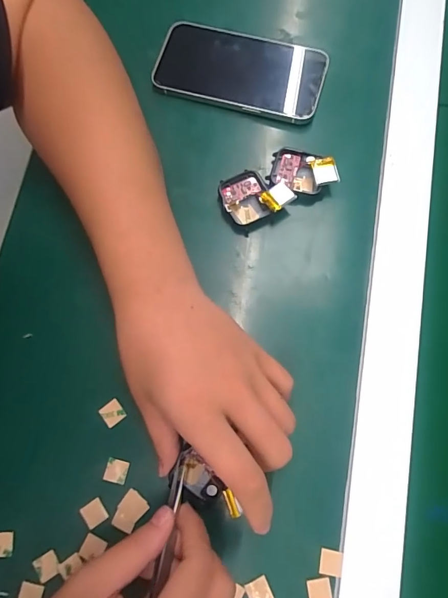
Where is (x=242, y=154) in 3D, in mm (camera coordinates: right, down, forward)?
(15, -120, 323)

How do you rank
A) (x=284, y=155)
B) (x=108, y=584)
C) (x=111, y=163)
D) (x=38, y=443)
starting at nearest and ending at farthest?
(x=108, y=584)
(x=111, y=163)
(x=38, y=443)
(x=284, y=155)

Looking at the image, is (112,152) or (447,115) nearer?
(112,152)

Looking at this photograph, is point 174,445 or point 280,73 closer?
point 174,445

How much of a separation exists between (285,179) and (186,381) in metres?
0.184

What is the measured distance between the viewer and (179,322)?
0.239 m

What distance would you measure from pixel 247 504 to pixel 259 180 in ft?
0.766

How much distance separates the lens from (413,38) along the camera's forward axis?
1.777ft

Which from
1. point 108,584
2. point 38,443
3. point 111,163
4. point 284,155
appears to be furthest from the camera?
point 284,155

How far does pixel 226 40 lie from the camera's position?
348mm

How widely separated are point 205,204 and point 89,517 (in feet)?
0.816

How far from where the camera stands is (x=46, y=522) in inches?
10.77

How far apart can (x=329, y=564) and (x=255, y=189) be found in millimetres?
277

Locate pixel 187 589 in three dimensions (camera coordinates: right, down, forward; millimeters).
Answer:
(-19, 150, 202)

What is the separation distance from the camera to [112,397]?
0.291 metres

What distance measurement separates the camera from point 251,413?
0.223 metres

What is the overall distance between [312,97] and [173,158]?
128 mm

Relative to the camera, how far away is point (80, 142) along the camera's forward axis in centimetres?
25.3

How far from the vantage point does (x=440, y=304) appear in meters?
0.471

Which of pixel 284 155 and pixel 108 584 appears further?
pixel 284 155

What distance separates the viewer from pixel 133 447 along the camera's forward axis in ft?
0.927

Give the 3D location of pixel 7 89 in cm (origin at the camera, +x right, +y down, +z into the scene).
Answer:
(-14.2, -13.7, 25.5)

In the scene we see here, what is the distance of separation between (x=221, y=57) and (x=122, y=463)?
346 millimetres
